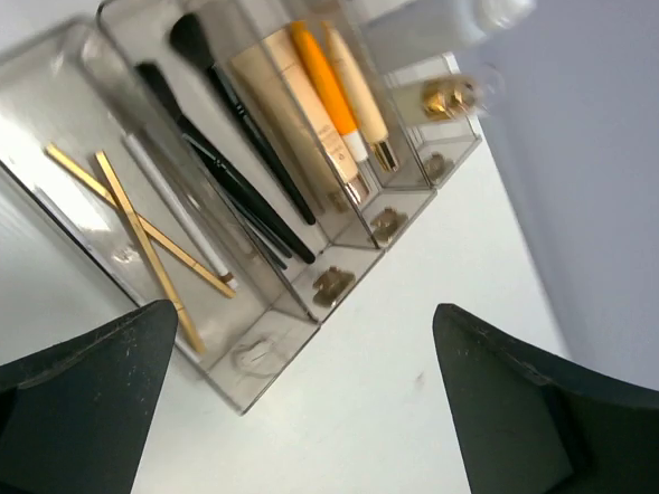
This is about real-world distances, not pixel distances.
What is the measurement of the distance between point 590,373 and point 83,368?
0.102 metres

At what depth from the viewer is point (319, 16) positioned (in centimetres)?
31.7

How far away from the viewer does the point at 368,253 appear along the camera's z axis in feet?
1.123

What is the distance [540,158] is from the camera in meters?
0.541

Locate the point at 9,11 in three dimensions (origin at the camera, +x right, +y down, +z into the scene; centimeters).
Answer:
(-17.3, -12.7, 23.4)

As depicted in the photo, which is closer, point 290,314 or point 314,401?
point 290,314

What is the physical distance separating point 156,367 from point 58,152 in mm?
185

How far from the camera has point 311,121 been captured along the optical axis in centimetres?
33.4

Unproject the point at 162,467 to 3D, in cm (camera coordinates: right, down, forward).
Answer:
(-12.0, 15.9, 30.5)

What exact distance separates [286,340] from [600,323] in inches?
22.62

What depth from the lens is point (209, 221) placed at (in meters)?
0.312

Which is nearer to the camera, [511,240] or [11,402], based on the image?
[11,402]

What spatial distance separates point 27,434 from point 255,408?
29.6 centimetres

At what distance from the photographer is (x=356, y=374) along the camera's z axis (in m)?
0.419

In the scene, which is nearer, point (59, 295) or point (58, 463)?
point (58, 463)

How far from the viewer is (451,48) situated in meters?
0.310

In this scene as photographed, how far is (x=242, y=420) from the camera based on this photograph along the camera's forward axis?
0.343 metres

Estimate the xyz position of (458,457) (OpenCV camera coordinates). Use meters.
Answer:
(0.161, 0.264, 0.539)

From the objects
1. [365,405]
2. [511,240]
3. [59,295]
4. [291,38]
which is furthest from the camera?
[511,240]

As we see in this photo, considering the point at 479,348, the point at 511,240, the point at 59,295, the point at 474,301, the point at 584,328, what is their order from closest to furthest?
the point at 479,348
the point at 59,295
the point at 474,301
the point at 511,240
the point at 584,328

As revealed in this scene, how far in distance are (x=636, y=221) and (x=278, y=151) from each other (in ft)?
1.436

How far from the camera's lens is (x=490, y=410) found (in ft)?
0.327

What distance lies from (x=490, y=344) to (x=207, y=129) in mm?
265
